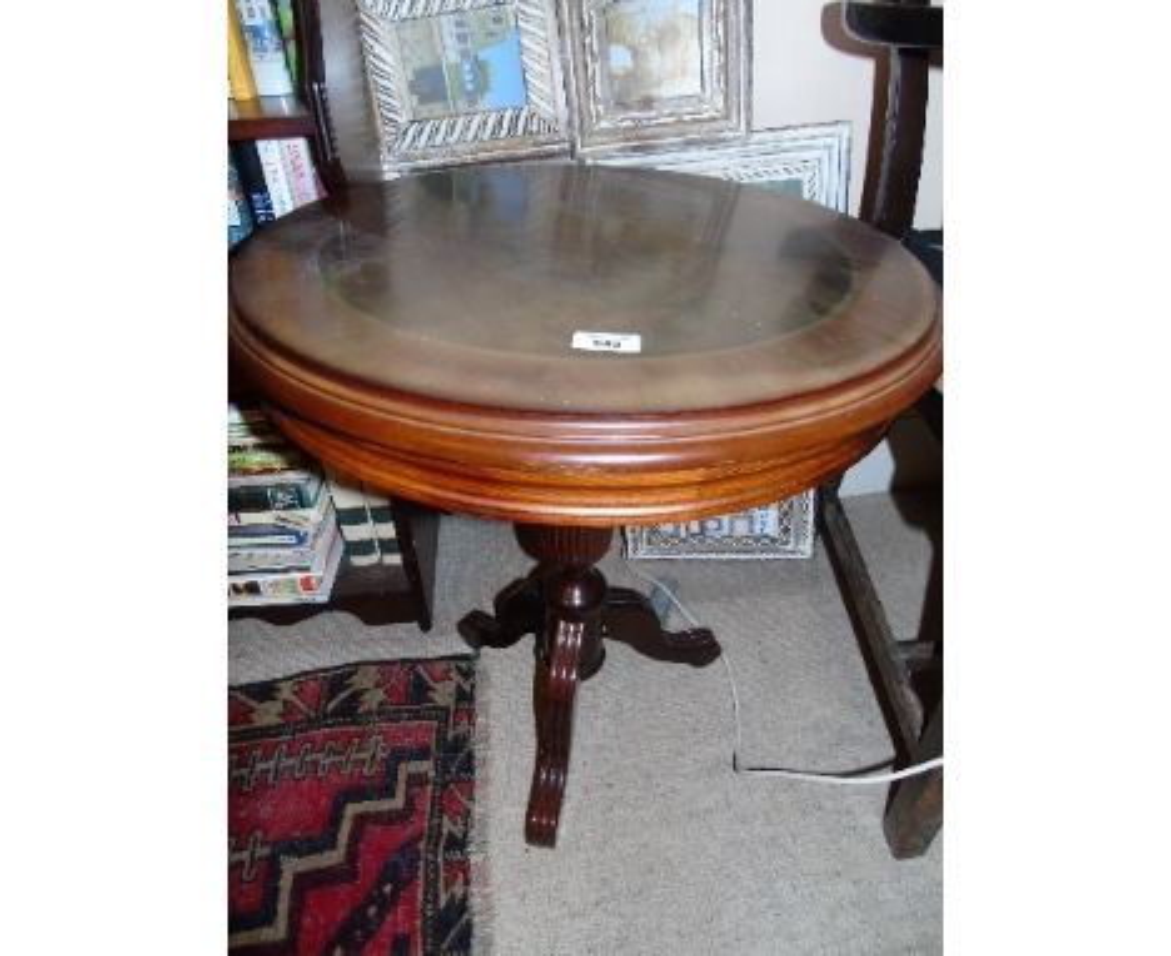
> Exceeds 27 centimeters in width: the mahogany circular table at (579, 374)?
yep
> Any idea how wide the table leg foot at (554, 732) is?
3.4 centimeters
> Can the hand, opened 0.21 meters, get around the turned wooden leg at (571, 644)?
nope
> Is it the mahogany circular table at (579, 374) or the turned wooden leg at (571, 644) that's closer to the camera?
the mahogany circular table
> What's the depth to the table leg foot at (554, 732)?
118.5 centimeters
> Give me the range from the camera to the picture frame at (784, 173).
132.7 centimeters
